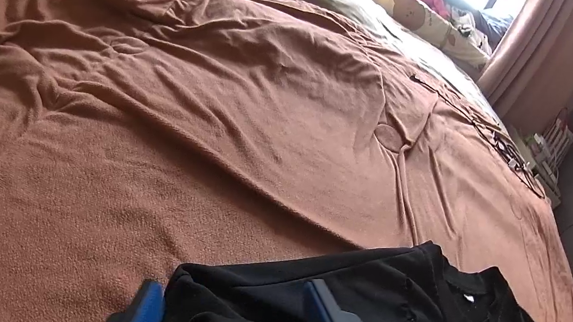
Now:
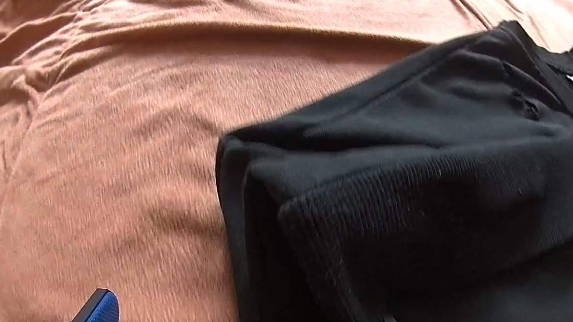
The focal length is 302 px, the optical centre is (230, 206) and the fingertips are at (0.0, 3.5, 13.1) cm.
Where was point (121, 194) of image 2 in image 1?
[83, 259]
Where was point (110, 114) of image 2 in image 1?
[96, 181]
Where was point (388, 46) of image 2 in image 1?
[325, 237]
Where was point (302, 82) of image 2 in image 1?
[249, 241]
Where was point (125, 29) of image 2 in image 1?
[139, 104]
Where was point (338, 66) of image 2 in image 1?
[281, 239]
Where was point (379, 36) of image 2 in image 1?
[322, 228]
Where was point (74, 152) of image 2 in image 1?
[54, 195]
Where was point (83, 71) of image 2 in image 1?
[89, 119]
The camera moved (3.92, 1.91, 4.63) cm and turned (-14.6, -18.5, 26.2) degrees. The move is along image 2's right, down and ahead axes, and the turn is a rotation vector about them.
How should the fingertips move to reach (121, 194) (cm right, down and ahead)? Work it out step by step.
Match in image 1: (83, 259)
Lens distortion: large, but it mostly cancels out here
Without the rotation = (83, 259) rotated by (14.6, 18.5, -26.2) degrees = (207, 214)
Disparity in x = 207 - 121 = 86 px
Pixels from centre = 207 - 230 = -23 px
Depth = (focal length × move right - pixels from centre × move ahead) / disparity = (302 × 3.92 - (-23) × 4.63) / 86 = (1183.84 - (-106.49)) / 86 = 1290.33 / 86 = 15.0 cm
Right of the camera ≈ -5.7 cm
Down from the camera ≈ -0.7 cm
From the fingertips = (right, down, depth) - fingertips = (-5.7, -0.7, 15.0) - (0.0, 3.5, 13.1) = (-5.7, -4.2, 1.9) cm
Is that point where the fingertips would close? no
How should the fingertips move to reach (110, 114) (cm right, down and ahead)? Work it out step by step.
Match in image 1: (96, 181)
Lens distortion: large, but it mostly cancels out here
Without the rotation = (96, 181) rotated by (14.6, 18.5, -26.2) degrees = (182, 146)
Disparity in x = 182 - 110 = 72 px
Pixels from centre = 182 - 230 = -48 px
Depth = (focal length × move right - pixels from centre × move ahead) / disparity = (302 × 3.92 - (-48) × 4.63) / 72 = (1183.84 - (-222.24)) / 72 = 1406.08 / 72 = 19.5 cm
Right of the camera ≈ -8.4 cm
Down from the camera ≈ -6.5 cm
From the fingertips = (right, down, depth) - fingertips = (-8.4, -6.5, 19.5) - (0.0, 3.5, 13.1) = (-8.4, -10.0, 6.4) cm
Is that point where the fingertips would close? no
